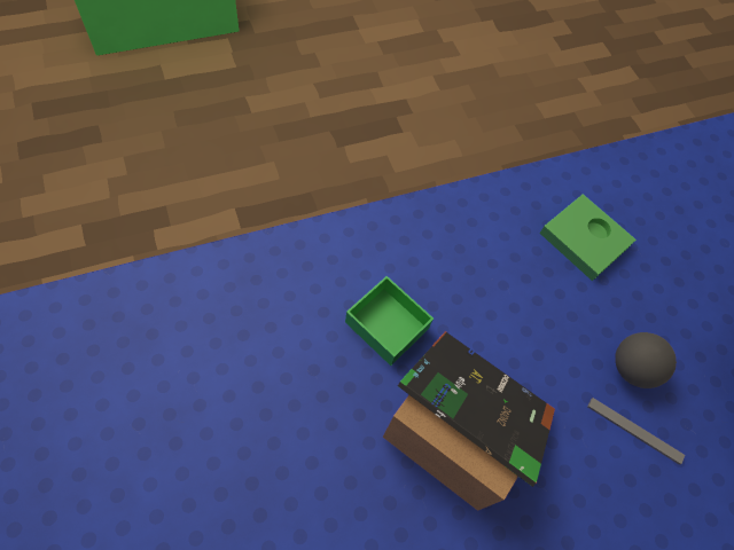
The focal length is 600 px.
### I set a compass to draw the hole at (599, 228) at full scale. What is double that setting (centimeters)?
3 centimetres

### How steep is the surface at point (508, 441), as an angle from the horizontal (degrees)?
42°

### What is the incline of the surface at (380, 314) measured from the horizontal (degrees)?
0°

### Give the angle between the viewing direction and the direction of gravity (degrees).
28°

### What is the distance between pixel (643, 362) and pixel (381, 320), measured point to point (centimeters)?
26 centimetres

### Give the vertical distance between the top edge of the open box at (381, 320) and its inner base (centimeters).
3 centimetres

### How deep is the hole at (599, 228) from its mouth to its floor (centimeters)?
1 centimetre

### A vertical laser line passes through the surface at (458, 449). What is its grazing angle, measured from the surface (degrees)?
90°

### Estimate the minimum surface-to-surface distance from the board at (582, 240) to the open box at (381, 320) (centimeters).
19 centimetres

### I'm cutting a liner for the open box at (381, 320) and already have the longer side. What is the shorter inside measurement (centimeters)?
6 centimetres

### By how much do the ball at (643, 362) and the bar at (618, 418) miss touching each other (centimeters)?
3 centimetres

